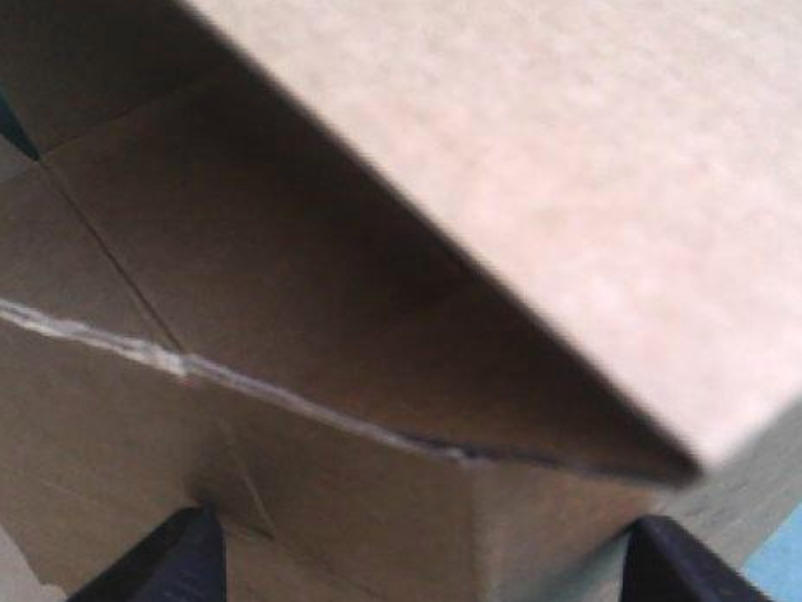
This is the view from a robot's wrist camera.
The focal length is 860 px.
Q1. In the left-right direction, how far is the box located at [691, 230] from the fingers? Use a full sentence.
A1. Relative to the jaws, the side-to-side position of the box located at [691, 230] is 3.0cm to the right.

